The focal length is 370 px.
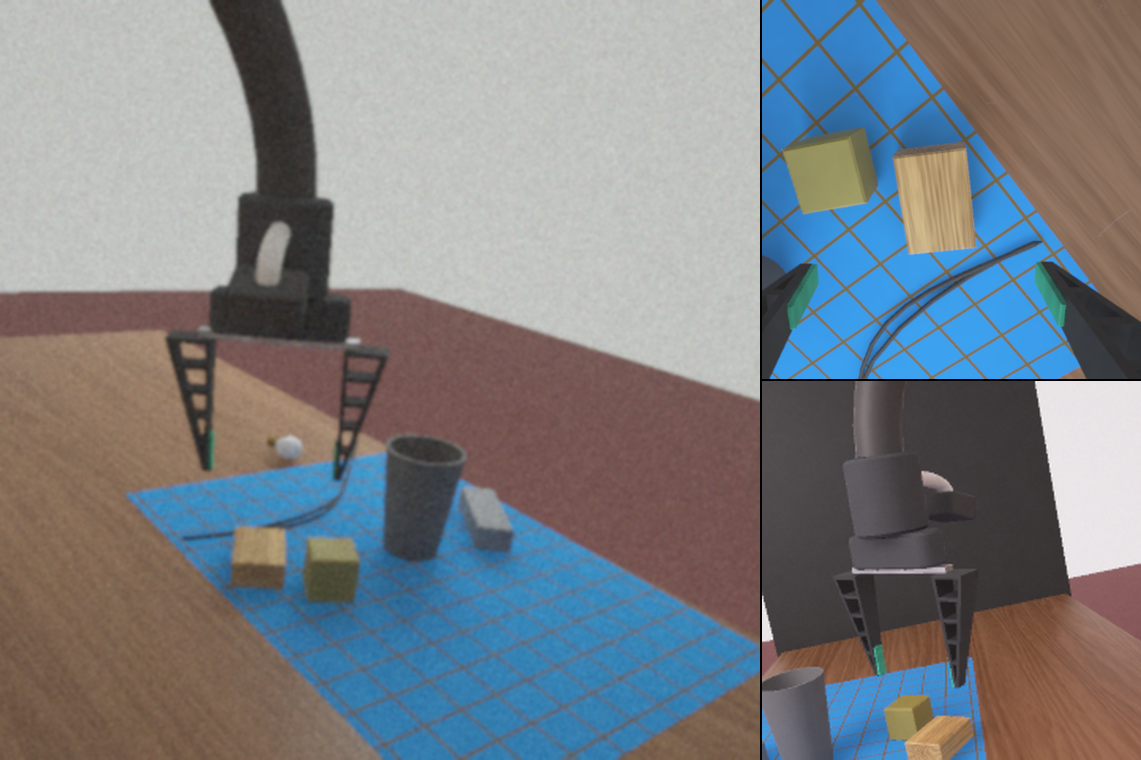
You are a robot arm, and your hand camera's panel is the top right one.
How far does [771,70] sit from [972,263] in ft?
0.540

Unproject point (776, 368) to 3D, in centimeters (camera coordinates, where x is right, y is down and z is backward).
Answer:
(-12.7, 13.0, -26.0)

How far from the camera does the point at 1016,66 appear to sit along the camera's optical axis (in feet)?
0.661

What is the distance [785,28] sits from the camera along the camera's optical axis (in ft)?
0.632

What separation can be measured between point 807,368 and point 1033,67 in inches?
9.96

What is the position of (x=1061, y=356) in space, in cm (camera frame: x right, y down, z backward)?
(7.6, 11.5, -25.9)

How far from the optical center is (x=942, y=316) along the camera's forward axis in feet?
0.814

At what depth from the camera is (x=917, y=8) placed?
0.192 metres

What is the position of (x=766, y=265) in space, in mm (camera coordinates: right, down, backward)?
(-117, 48, -225)

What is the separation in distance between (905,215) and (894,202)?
0.023m

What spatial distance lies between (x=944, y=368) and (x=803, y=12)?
0.799 feet

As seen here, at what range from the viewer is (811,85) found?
20.2 cm

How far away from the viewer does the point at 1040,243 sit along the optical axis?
23.0 cm

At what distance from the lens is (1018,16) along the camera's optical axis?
0.194m

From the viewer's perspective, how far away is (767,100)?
0.668ft

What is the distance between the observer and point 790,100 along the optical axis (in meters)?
0.204
